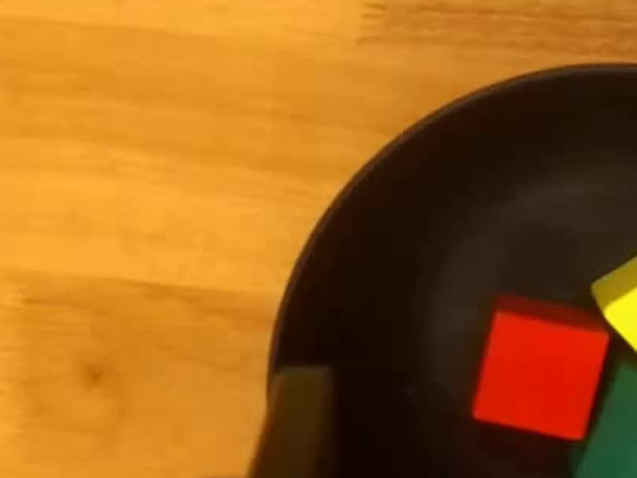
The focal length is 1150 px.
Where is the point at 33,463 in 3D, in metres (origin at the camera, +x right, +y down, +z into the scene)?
(-0.092, 0.073, 0.379)

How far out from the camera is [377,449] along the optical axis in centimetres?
33.4

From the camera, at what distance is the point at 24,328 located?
1.215 feet

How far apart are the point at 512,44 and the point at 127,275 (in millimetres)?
138

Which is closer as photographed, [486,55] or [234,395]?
[486,55]

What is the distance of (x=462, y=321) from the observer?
0.345 metres

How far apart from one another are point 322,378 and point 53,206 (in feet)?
0.751

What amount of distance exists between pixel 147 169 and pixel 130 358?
6.1 centimetres

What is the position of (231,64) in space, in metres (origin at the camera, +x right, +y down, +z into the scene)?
(-0.025, -0.052, 0.346)

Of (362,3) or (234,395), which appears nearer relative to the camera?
(362,3)

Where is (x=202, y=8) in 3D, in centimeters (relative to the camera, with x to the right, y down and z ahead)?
(-3.4, -6.8, 34.4)

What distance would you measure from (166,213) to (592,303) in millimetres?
133

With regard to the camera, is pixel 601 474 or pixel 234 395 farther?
pixel 234 395

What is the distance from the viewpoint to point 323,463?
0.133 meters

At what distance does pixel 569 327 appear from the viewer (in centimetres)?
32.4

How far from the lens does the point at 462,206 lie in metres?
0.333

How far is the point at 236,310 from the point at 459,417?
77 millimetres

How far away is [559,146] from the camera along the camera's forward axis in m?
0.321

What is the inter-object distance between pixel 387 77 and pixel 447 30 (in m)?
0.022

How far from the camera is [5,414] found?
377 millimetres

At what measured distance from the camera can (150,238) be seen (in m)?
0.359
